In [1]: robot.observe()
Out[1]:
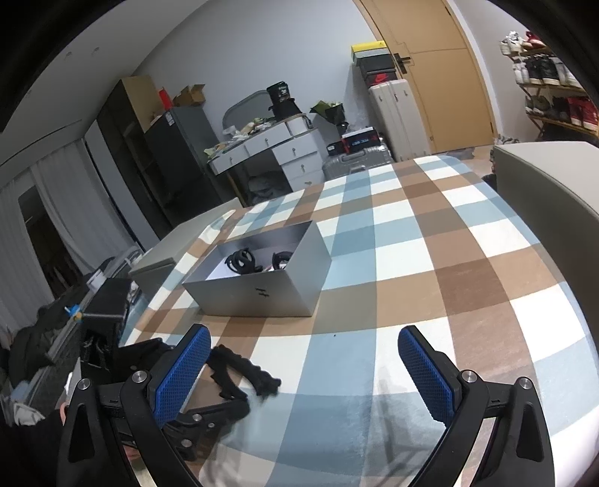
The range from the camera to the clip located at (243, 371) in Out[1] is 0.195 meters.
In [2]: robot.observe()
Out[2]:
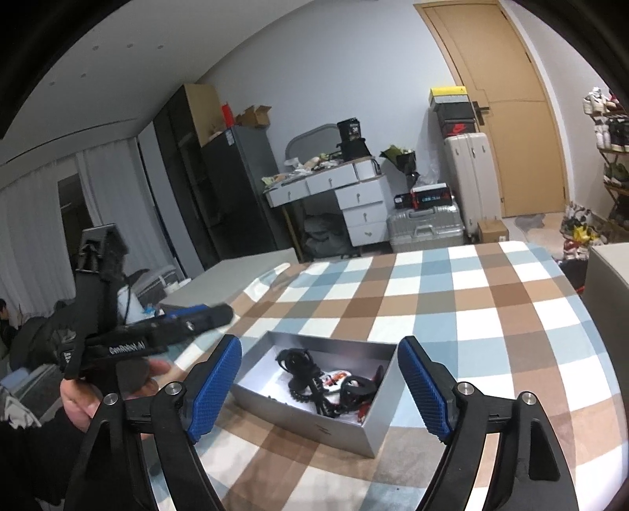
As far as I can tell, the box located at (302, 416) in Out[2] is 0.183 meters from the camera.
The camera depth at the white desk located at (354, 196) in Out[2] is 1.693 meters.
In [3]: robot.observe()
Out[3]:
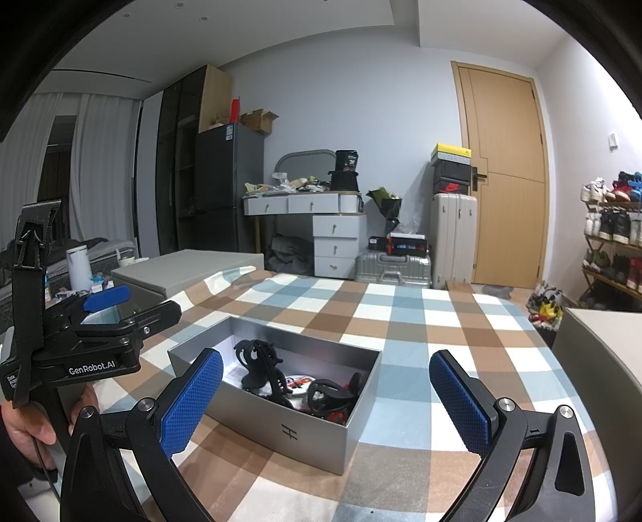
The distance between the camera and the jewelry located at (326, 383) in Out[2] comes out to 0.256 meters.
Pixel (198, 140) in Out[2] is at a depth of 1.991 meters.
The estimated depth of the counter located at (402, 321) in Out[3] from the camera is 0.404 meters.
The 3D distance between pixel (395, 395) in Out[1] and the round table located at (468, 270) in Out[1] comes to 0.142 meters.
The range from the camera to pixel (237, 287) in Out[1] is 0.247 meters.
